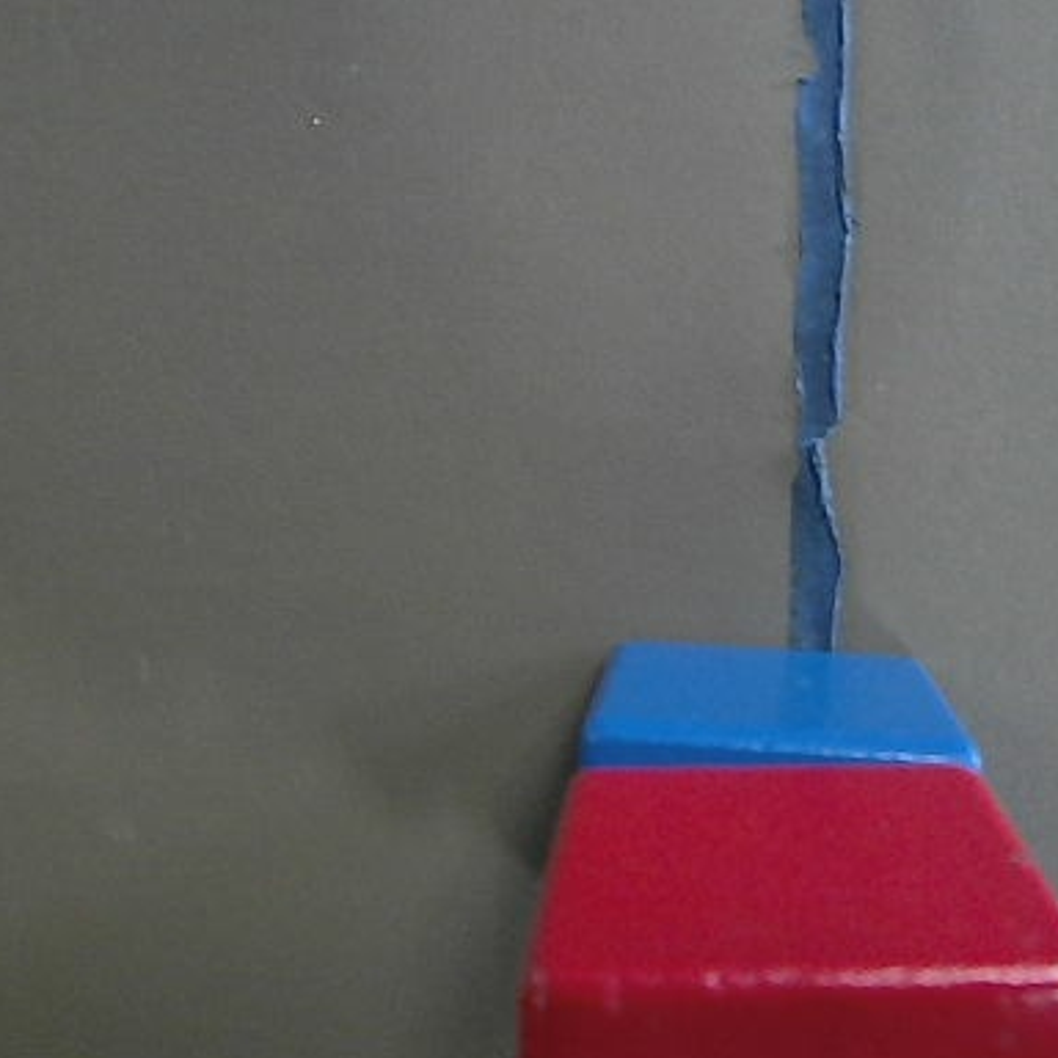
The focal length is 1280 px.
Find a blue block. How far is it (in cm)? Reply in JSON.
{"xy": [676, 701], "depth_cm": 17.9}
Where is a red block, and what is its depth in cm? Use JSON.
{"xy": [706, 996], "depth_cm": 11.4}
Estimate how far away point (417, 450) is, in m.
0.208
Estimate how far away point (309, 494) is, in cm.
20.8
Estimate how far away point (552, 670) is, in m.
0.210
